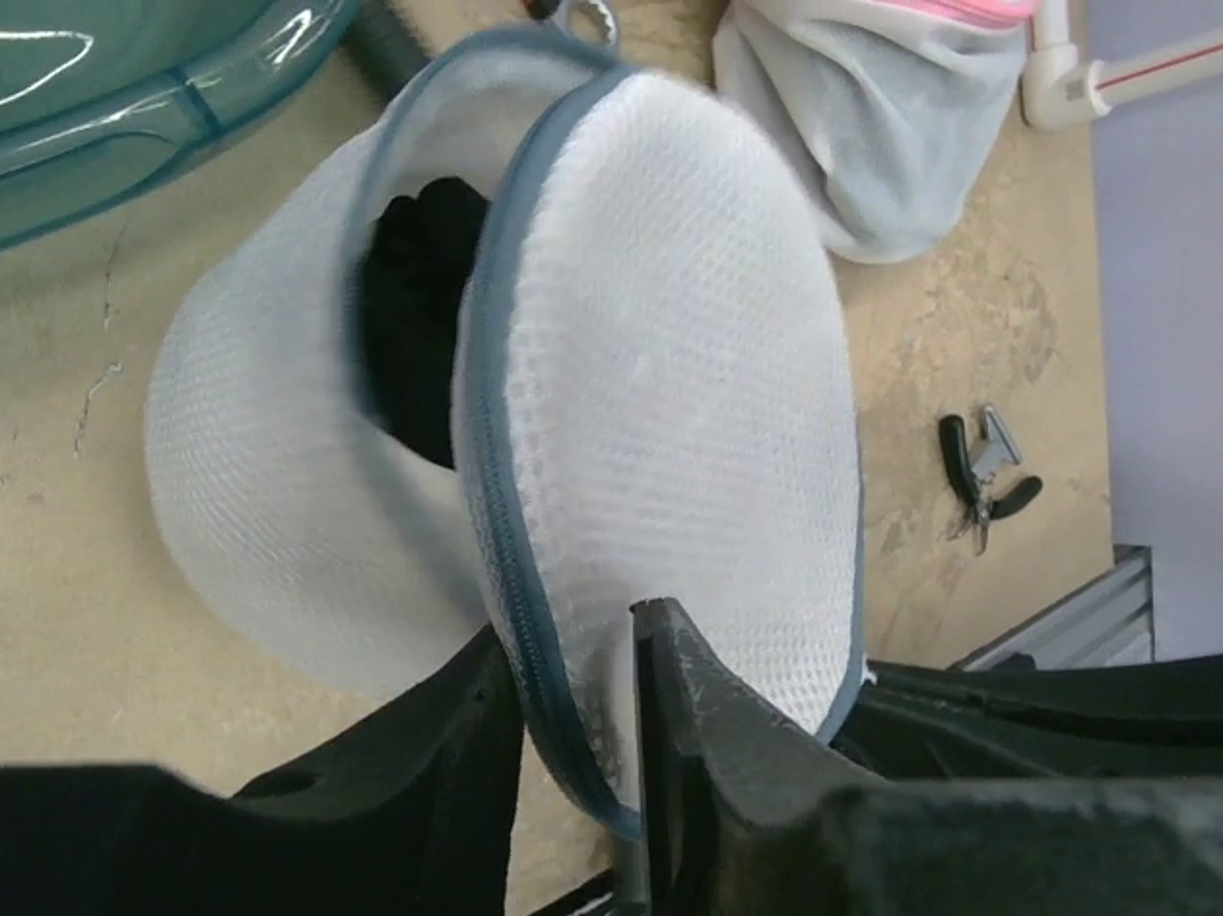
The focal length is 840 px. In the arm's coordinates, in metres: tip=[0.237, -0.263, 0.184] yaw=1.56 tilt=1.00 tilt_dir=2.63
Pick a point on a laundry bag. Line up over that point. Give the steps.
Laundry bag: pixel (651, 480)
Spot straight below the gripper: (593, 614)
Error right in the image ≈ 0.013 m
Error up in the image ≈ 0.023 m
Image right, in the arm's axes = (cos(yaw), sin(yaw)) = (cos(1.56), sin(1.56)) = (0.011, 1.000)
Image up, in the arm's axes = (-sin(yaw), cos(yaw)) = (-1.000, 0.011)
Move = error right * image right + error up * image up = 0.013 * (0.011, 1.000) + 0.023 * (-1.000, 0.011) = (-0.023, 0.013) m
New position = tip + move = (0.237, -0.263) + (-0.023, 0.013) = (0.214, -0.250) m
Distance to move = sqrt((-0.023)^2 + 0.013^2) = 0.026 m
Lined up already (within 0.02 m)? 0.026 >= 0.02, so no
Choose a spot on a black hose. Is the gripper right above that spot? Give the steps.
Black hose: pixel (387, 53)
Spot straight below the gripper: (593, 614)
Error right in the image ≈ 0.016 m, after correcting for the viewing angle (in raw pixels, the point is left of the landing spot)
Error up in the image ≈ 0.164 m
Image right, in the arm's axes = (cos(yaw), sin(yaw)) = (cos(1.56), sin(1.56)) = (0.011, 1.000)
Image up, in the arm's axes = (-sin(yaw), cos(yaw)) = (-1.000, 0.011)
Move = error right * image right + error up * image up = 0.016 * (0.011, 1.000) + 0.164 * (-1.000, 0.011) = (-0.164, 0.018) m
New position = tip + move = (0.237, -0.263) + (-0.164, 0.018) = (0.073, -0.245) m
Distance to move = sqrt((-0.164)^2 + 0.018^2) = 0.165 m
Lined up (within 0.02 m)? 0.165 >= 0.02, so no
